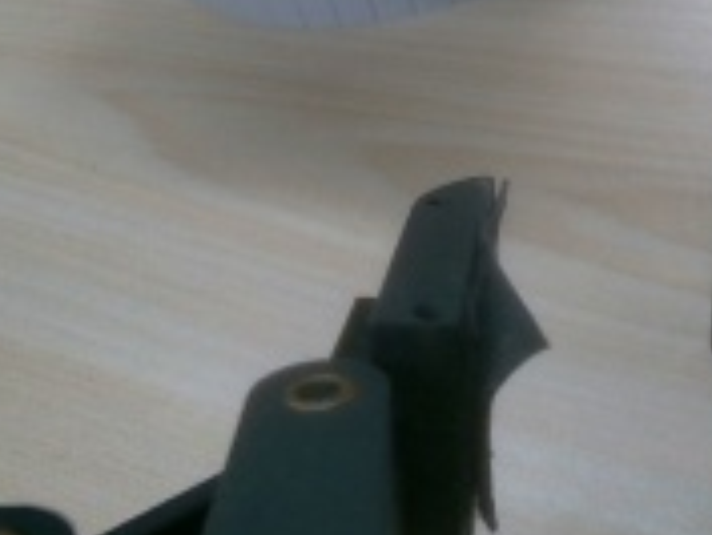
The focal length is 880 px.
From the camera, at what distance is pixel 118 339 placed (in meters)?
0.190

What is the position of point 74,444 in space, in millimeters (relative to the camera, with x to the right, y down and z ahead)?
(-50, 32, 178)

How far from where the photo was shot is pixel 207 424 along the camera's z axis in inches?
6.70

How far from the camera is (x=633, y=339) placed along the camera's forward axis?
149 mm

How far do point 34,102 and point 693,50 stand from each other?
6.86 inches

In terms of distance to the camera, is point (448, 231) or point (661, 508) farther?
point (661, 508)

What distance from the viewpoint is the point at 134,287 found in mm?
198

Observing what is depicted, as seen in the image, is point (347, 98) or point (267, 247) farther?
point (347, 98)

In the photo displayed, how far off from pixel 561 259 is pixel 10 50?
18.7 cm

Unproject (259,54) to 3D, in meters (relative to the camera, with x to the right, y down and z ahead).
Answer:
(-0.024, -0.056, 0.234)

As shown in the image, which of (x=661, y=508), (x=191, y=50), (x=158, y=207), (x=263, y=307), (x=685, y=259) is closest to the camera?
(x=661, y=508)

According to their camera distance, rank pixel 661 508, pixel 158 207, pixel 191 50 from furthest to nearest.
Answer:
pixel 191 50 > pixel 158 207 > pixel 661 508

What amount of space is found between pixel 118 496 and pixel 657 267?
0.104 m

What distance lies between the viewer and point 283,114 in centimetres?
21.7

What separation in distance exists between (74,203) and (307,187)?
5.9 cm

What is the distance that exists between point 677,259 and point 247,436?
0.361ft

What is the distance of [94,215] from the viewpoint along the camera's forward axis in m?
0.216

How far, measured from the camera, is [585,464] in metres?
0.139

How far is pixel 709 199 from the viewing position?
160 mm

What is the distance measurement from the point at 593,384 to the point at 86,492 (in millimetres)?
92

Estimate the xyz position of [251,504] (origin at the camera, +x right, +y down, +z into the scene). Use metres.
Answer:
(-0.006, 0.015, 0.061)

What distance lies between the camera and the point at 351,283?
0.178m

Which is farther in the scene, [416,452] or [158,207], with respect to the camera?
[158,207]
